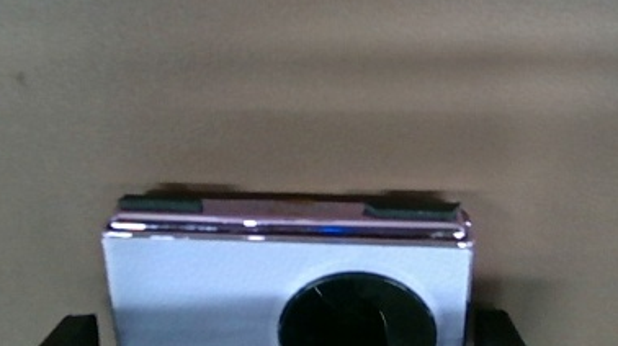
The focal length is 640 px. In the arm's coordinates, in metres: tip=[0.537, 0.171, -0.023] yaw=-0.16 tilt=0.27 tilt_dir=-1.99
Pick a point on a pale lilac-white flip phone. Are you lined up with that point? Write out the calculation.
Pale lilac-white flip phone: at (195, 323)
Spot straight below the gripper: (290, 324)
Gap right in the image: about -0.015 m
Gap up in the image: about 0.025 m
Image right, in the arm's axes = (cos(yaw), sin(yaw)) = (cos(-0.16), sin(-0.16)) = (0.987, -0.159)
Image up, in the arm's axes = (-sin(yaw), cos(yaw)) = (0.159, 0.987)
Move = gap right * image right + gap up * image up = -0.015 * (0.987, -0.159) + 0.025 * (0.159, 0.987) = (-0.011, 0.027) m
Target = tip + move = (0.537, 0.171) + (-0.011, 0.027) = (0.526, 0.198) m
Length of the move = sqrt((-0.011)^2 + 0.027^2) = 0.029 m
Lined up (within 0.02 m)? 0.029 >= 0.02, so no
